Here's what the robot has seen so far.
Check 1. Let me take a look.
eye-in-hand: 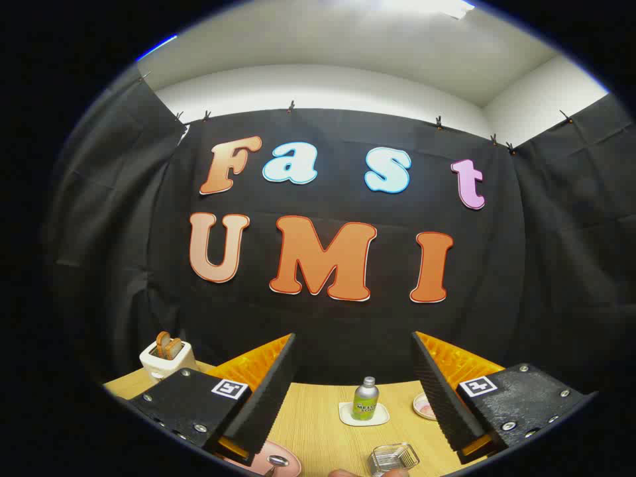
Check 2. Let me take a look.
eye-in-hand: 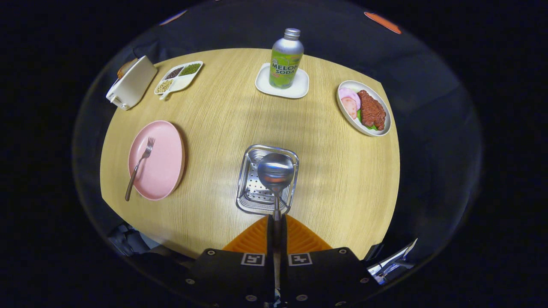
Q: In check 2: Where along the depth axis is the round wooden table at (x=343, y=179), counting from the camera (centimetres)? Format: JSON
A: {"answer_cm": 29.5}
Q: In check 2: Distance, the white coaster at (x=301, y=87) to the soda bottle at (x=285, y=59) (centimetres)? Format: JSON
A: {"answer_cm": 13.1}
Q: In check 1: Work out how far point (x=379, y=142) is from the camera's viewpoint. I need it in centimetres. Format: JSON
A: {"answer_cm": 85.2}
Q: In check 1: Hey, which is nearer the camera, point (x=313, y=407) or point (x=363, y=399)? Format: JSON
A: {"answer": "point (x=363, y=399)"}
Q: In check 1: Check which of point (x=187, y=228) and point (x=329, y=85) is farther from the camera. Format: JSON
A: {"answer": "point (x=329, y=85)"}
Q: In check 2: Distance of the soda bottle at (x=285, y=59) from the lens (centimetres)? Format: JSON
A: {"answer_cm": 19.8}
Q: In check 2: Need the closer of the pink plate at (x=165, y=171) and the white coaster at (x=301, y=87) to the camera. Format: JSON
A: {"answer": "pink plate"}
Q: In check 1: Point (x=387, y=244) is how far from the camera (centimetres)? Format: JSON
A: {"answer_cm": 76.3}
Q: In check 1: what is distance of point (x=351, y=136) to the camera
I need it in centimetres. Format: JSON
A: {"answer_cm": 86.7}
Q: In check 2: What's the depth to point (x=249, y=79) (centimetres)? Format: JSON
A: {"answer_cm": 31.9}
